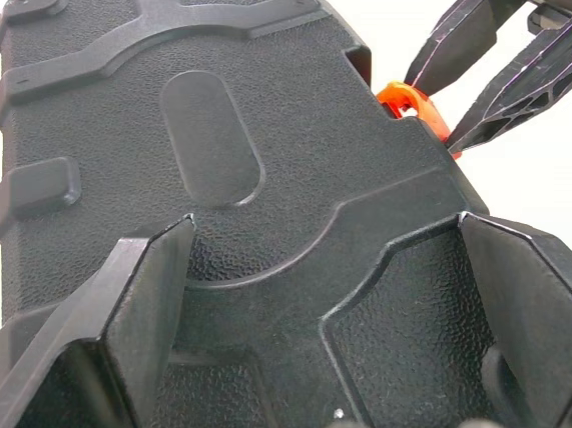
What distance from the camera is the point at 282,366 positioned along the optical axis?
0.089 m

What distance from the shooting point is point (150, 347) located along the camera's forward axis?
7.3cm

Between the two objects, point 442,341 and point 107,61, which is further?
point 107,61

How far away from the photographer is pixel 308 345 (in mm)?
91

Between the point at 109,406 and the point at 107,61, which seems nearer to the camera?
the point at 109,406

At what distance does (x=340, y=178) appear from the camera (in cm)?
11.4

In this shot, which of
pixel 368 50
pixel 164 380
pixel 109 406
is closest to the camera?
pixel 109 406

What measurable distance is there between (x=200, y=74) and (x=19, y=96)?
0.213ft

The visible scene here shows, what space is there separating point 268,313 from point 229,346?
0.012 metres

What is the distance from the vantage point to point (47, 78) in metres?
0.144

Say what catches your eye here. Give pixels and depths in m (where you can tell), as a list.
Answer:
- textured lid (217,116): 0.133 m
- latch (421,110)

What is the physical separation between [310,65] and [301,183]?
5.1 cm

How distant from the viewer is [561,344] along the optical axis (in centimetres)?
6.4

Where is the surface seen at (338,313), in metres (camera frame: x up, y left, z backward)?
(-0.024, -0.013, -0.095)

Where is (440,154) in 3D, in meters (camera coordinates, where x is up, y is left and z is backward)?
(0.018, -0.046, -0.115)

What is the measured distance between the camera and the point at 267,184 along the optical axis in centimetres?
11.9

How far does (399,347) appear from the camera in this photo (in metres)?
0.091

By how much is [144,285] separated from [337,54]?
111mm
